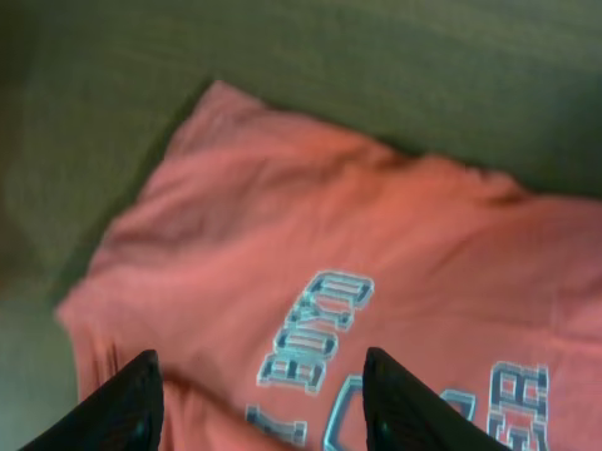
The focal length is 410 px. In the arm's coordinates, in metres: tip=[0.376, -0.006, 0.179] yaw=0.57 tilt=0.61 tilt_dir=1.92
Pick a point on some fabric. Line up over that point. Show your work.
Fabric: at (307, 246)
Going straight down, the gripper lands at: (222, 313)
Error right in the image ≈ 0.060 m
Error up in the image ≈ 0.047 m
Image right, in the arm's axes = (cos(yaw), sin(yaw)) = (cos(0.57), sin(0.57)) = (0.842, 0.540)
Image up, in the arm's axes = (-sin(yaw), cos(yaw)) = (-0.540, 0.842)
Move = error right · image right + error up · image up = 0.060 · (0.842, 0.540) + 0.047 · (-0.540, 0.842) = (0.025, 0.072) m
Goal = tip + move = (0.376, -0.006) + (0.025, 0.072) = (0.401, 0.066) m
Distance to move = √(0.025² + 0.072²) = 0.076 m
Lined up before the move (within 0.02 m)? 0.076 ≥ 0.02, so no
